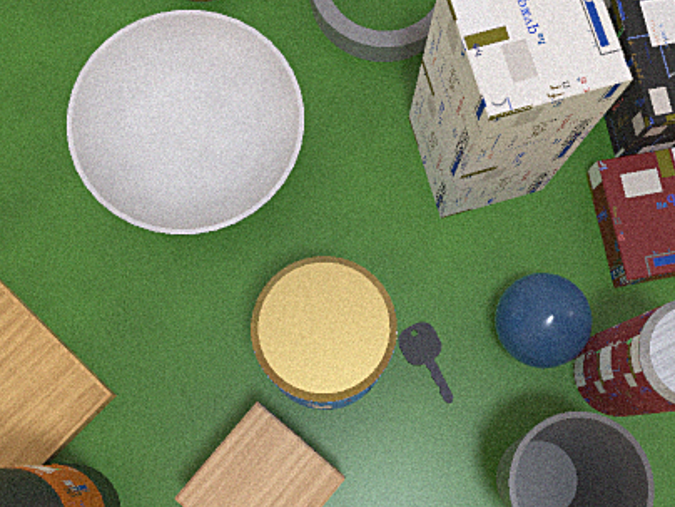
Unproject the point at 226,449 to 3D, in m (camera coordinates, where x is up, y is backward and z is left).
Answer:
(-0.103, -0.502, 0.059)

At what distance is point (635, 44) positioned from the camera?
54.8cm

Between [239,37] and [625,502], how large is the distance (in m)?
0.352

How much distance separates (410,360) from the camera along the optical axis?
1.894 feet

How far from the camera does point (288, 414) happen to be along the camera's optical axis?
22.60 inches

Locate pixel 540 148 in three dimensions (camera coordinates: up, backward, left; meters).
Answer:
(0.055, -0.494, -0.107)

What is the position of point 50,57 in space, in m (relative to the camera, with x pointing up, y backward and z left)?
(0.127, -0.619, 0.186)

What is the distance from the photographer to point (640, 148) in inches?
23.22

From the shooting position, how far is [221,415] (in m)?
0.574

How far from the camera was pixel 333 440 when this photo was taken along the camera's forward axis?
571mm

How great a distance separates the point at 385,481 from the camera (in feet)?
1.859

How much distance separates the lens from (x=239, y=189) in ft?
1.941

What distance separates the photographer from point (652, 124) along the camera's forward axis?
0.541 metres
